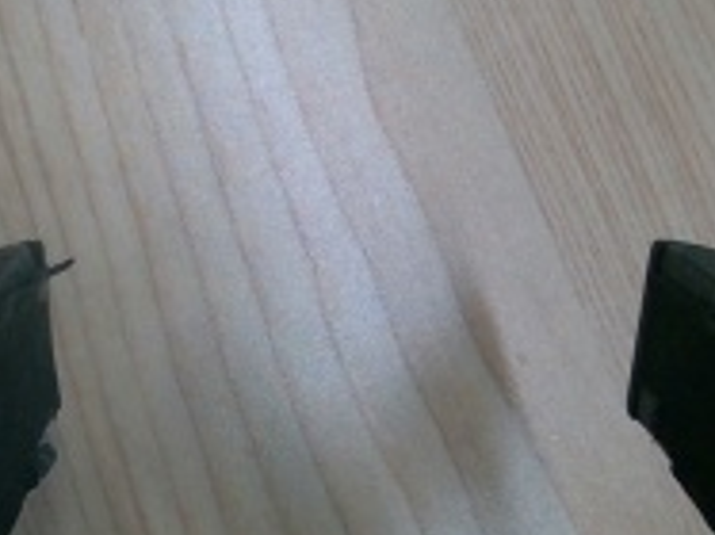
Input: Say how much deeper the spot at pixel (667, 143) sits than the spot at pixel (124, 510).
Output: Roughly 0.028 meters farther from the camera.
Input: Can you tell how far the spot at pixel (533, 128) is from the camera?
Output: It's about 0.142 meters away.
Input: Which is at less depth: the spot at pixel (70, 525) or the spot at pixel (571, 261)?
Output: Going with the spot at pixel (70, 525).
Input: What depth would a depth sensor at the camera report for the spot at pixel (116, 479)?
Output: I'd say 0.120 meters.
